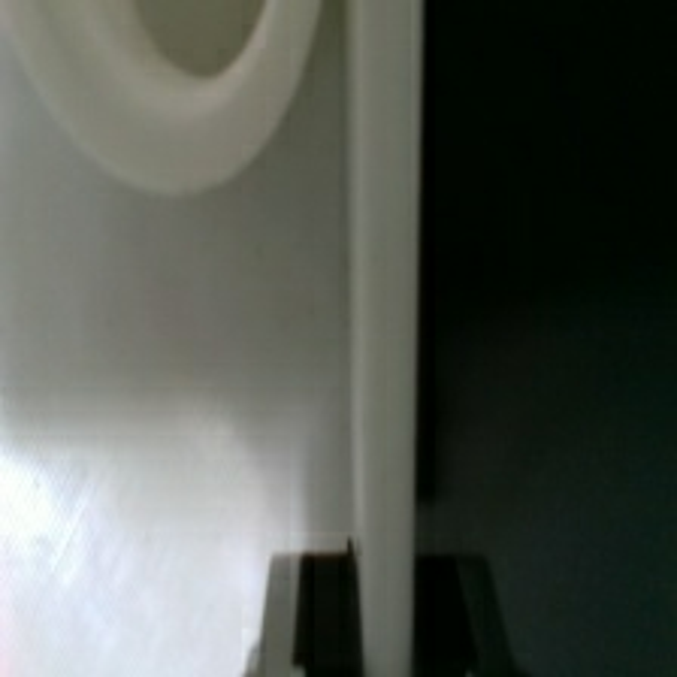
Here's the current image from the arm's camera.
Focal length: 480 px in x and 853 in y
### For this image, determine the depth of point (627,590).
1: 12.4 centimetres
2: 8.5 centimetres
1

